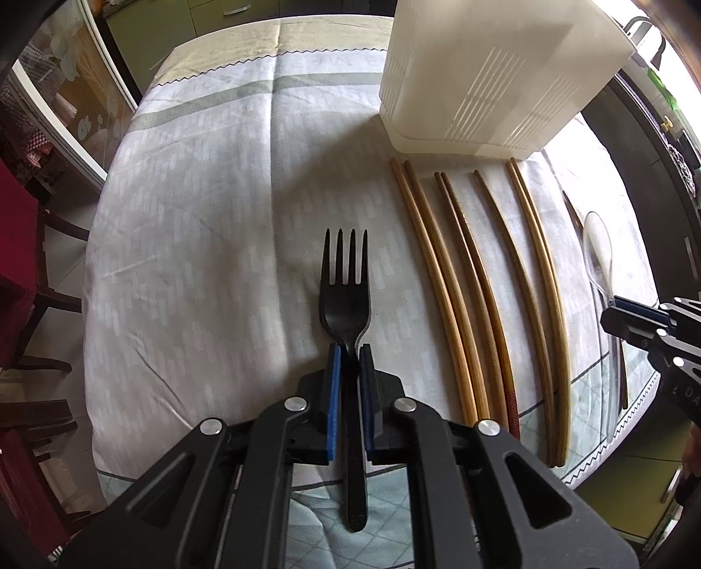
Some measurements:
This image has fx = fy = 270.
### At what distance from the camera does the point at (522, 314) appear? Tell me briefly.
It's about 14.8cm away.

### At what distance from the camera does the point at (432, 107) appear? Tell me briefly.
It's about 12.0cm away.

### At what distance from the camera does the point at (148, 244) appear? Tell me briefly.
It's about 13.6cm away.

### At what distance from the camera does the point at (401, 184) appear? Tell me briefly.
It's about 15.6cm away.

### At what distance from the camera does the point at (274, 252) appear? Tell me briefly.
It's about 14.2cm away.

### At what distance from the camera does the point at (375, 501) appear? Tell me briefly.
It's about 11.5cm away.

